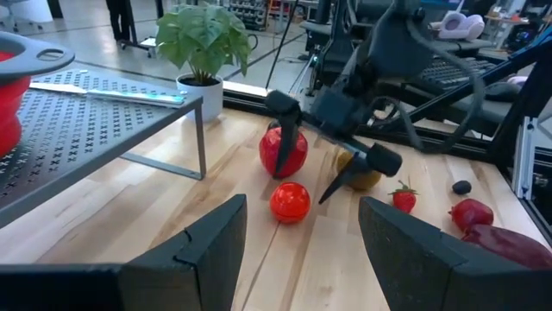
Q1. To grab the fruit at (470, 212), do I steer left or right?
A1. right

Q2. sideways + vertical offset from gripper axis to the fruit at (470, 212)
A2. Right 249 mm and down 142 mm.

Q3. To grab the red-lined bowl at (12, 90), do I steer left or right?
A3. left

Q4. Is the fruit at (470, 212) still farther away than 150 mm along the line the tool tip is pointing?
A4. Yes.

